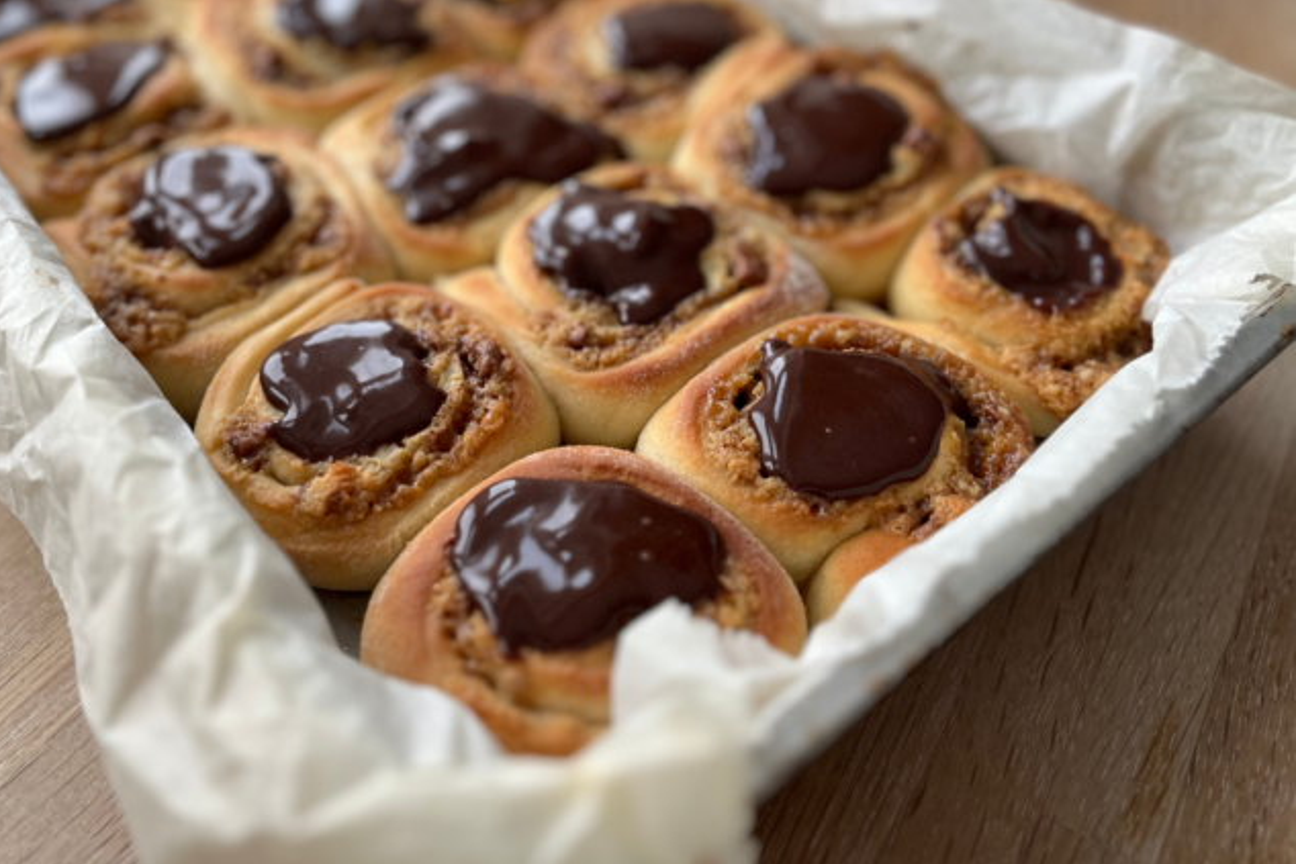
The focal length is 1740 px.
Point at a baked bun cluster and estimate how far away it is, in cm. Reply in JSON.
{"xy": [544, 268], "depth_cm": 39.5}
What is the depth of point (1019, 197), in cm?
40.5
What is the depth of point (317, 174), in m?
0.424
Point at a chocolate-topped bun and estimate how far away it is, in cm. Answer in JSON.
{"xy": [565, 591], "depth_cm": 31.3}
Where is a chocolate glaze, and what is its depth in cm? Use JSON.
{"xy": [579, 560], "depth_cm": 31.5}
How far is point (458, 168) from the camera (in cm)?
42.2
